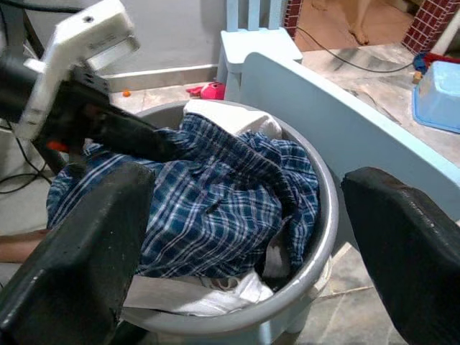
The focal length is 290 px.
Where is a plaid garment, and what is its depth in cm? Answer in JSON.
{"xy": [227, 192], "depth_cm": 30.7}
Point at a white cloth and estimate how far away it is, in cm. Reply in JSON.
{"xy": [238, 120], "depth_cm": 37.6}
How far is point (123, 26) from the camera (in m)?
0.186
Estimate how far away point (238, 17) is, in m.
1.132
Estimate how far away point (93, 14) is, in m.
0.181
